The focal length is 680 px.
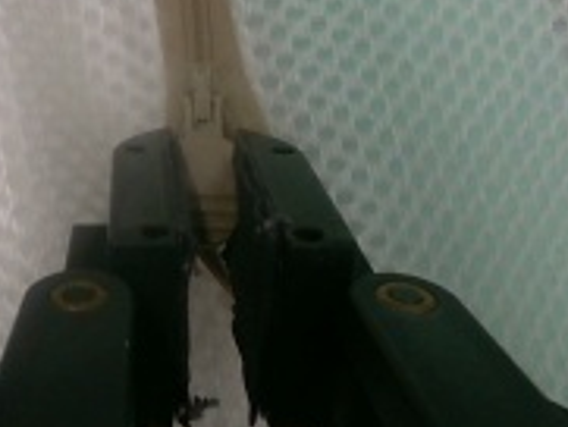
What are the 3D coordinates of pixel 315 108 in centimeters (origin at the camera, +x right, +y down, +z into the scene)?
(0.6, -2.1, 13.9)

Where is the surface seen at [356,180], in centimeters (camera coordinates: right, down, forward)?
(1.4, -0.7, 14.3)

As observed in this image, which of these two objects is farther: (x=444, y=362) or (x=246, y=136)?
(x=246, y=136)

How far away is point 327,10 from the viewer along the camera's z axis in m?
0.139

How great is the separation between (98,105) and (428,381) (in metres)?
0.079

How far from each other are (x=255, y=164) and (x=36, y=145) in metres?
0.052

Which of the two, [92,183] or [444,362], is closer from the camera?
[444,362]

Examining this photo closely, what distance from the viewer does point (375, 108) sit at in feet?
0.471

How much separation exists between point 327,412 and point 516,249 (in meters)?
0.084

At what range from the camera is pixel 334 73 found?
5.51 inches

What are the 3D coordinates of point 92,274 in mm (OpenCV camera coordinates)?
(-21, 7, 73)

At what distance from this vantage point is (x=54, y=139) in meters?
0.122

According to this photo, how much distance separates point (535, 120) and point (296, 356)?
95 millimetres

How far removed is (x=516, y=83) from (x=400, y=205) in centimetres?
3.6

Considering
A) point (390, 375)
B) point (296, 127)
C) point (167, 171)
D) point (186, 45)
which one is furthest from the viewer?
point (296, 127)

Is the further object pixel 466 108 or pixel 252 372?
pixel 466 108

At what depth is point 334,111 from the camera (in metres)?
0.141

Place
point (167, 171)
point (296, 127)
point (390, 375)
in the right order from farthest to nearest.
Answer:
point (296, 127)
point (167, 171)
point (390, 375)

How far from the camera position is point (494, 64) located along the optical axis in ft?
0.495

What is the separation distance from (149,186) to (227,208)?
16 mm

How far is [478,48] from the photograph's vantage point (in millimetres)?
150

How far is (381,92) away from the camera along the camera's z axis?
14.4cm

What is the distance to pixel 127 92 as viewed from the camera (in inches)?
4.52
